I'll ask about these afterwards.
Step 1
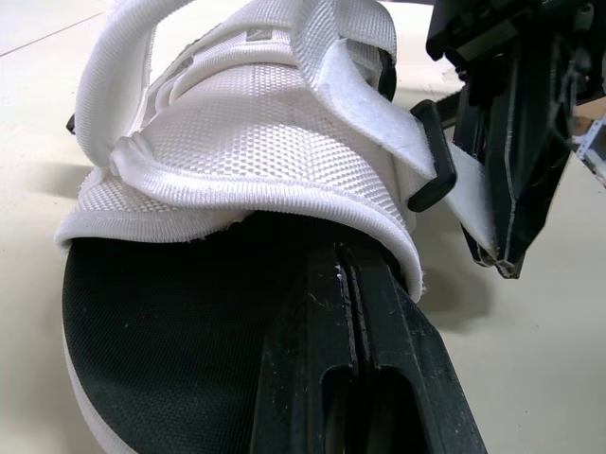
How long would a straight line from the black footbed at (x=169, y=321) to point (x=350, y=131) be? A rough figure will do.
approximately 62 millimeters
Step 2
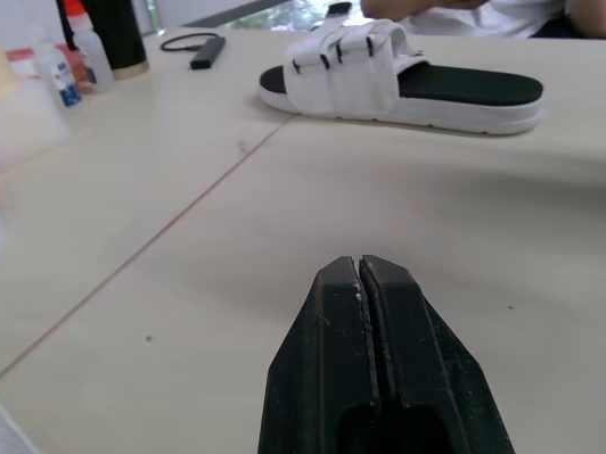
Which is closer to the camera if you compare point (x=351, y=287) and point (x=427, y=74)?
point (x=351, y=287)
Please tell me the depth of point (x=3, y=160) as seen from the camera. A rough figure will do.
approximately 364 millimeters
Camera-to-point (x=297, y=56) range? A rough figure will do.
approximately 368 millimeters
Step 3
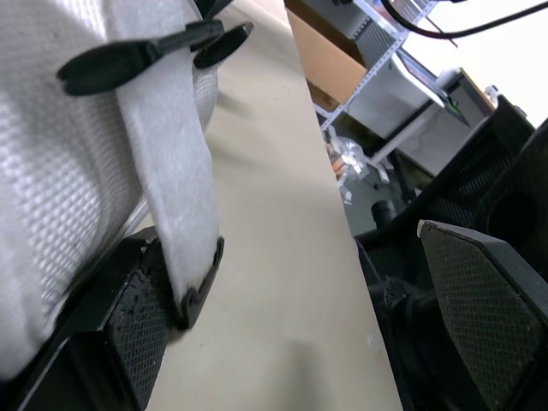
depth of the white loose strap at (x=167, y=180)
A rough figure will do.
approximately 65 millimeters
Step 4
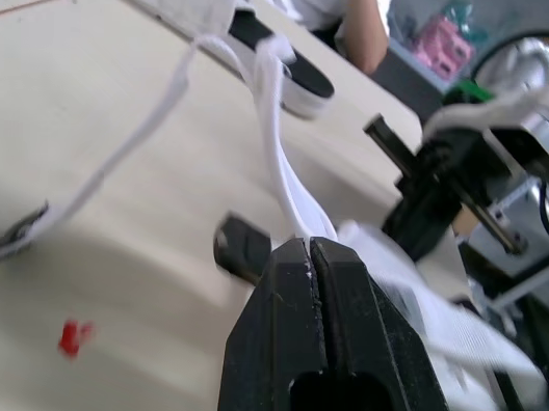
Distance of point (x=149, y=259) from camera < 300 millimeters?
yes
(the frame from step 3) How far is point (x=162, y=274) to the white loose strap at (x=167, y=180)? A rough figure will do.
approximately 22 millimeters
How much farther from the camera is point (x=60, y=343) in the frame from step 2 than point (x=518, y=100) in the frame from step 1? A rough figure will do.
103 millimeters
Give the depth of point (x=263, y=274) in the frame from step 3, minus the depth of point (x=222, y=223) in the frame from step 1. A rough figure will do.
25 millimeters
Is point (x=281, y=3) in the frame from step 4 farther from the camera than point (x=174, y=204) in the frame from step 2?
yes
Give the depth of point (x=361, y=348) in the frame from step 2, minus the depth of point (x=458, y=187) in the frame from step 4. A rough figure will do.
-170 millimeters
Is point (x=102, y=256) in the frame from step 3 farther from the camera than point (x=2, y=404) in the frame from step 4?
no
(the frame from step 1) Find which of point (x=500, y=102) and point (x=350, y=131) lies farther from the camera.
point (x=500, y=102)
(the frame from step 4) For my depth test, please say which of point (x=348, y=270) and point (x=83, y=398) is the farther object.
point (x=83, y=398)
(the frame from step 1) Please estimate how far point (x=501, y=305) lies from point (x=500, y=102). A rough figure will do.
approximately 62 millimeters
